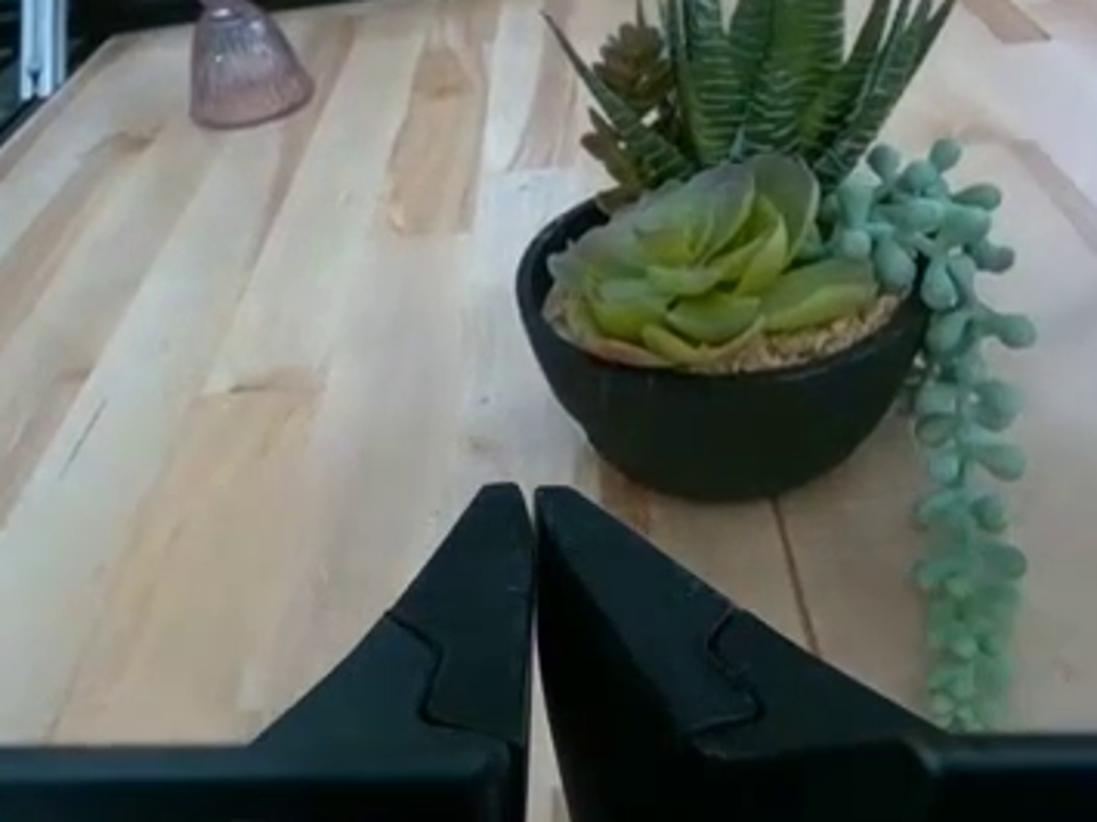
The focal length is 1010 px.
**Question:** If this image were split down the middle into two tiles, which tile would lack the potted succulent, left or right?
**Answer:** Left.

**Question:** To move the potted succulent off the picture by the shortest route, should it be slid left or right?
**Answer:** Right.

